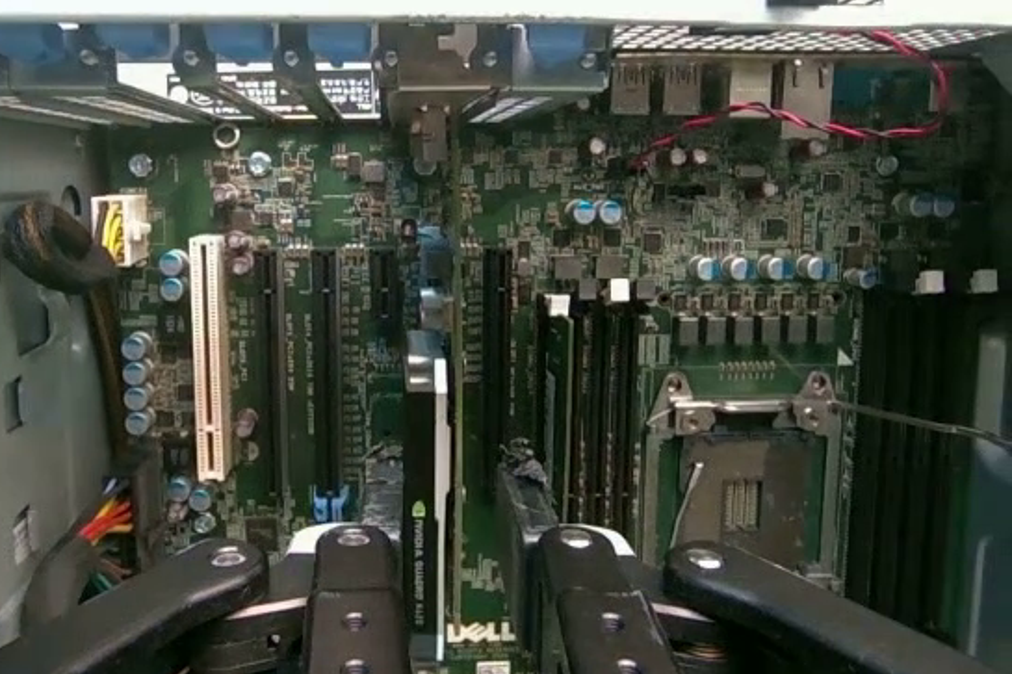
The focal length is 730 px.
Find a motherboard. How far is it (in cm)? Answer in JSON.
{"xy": [585, 318], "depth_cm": 26.0}
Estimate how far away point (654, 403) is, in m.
0.270
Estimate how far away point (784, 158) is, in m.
0.264
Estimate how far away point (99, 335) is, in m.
0.253
